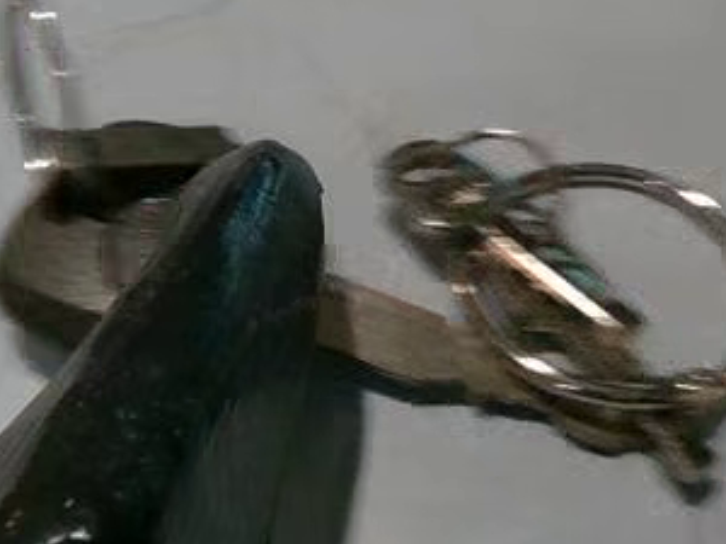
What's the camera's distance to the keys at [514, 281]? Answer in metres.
Somewhere near 0.117 m.
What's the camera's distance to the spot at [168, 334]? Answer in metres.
Somewhere near 0.072 m.
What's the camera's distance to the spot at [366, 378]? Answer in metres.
Somewhere near 0.113 m.
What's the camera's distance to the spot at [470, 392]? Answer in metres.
Somewhere near 0.110 m.
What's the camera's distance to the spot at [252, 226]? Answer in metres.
Somewhere near 0.090 m.
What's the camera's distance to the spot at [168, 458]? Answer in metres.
Somewhere near 0.065 m.
